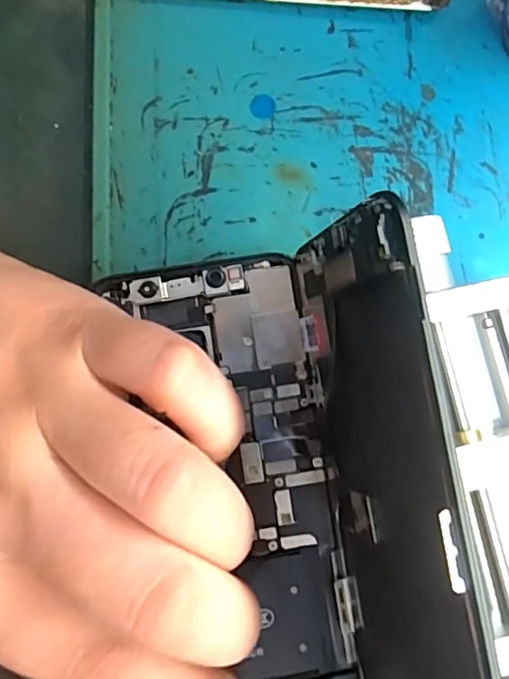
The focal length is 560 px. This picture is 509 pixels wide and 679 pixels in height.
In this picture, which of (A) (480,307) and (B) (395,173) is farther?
(B) (395,173)

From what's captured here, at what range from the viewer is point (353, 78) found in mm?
183

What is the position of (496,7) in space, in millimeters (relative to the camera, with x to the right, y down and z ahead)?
(86, -117, 181)

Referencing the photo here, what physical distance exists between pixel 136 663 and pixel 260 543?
0.145ft

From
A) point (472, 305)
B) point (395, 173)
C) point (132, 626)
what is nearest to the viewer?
point (132, 626)

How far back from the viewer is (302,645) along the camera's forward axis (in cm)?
17.0

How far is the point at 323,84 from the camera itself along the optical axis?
183 millimetres

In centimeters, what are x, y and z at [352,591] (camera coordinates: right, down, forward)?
(2.8, 6.9, 16.9)

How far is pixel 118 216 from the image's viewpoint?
183 mm

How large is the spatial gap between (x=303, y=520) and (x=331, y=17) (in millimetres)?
166

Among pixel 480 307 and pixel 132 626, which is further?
pixel 480 307

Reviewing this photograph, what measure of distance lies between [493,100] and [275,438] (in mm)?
135

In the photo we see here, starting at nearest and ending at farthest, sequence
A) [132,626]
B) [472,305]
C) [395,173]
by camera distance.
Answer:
1. [132,626]
2. [472,305]
3. [395,173]

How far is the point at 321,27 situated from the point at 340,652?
0.644ft

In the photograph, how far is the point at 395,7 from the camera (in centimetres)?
17.9

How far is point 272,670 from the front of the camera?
17.0 centimetres

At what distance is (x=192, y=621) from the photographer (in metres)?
0.123

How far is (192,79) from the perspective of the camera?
183 millimetres

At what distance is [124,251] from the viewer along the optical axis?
0.182 metres

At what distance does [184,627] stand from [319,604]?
0.202 ft

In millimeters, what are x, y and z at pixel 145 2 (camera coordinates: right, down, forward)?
(-38, -119, 184)

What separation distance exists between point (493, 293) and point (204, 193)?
95mm

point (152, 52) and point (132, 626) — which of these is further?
point (152, 52)
